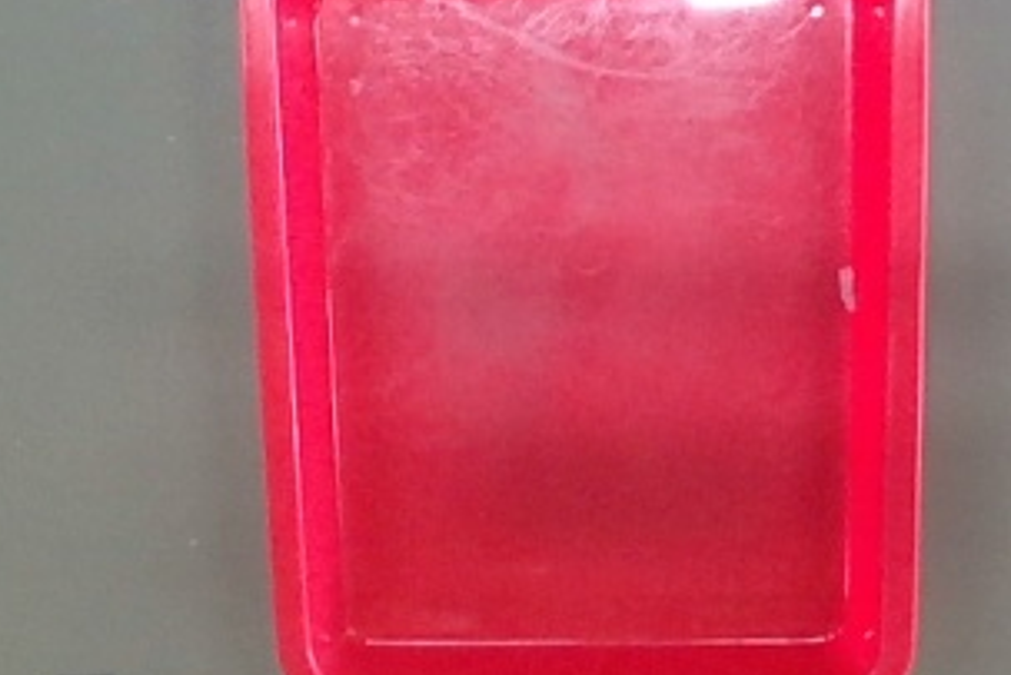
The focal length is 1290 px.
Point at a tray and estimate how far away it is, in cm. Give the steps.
Location: (590, 161)
Endpoints: (257, 314), (922, 314)
Apparent size = 922 - 257 = 665 px
True size ≈ 26.7 cm
Distance = focal length * true size / apparent size = 1290 * 26.7 / 665 = 51.8 cm
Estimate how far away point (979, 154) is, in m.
0.53
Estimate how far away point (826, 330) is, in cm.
54.0
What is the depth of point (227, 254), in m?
0.54
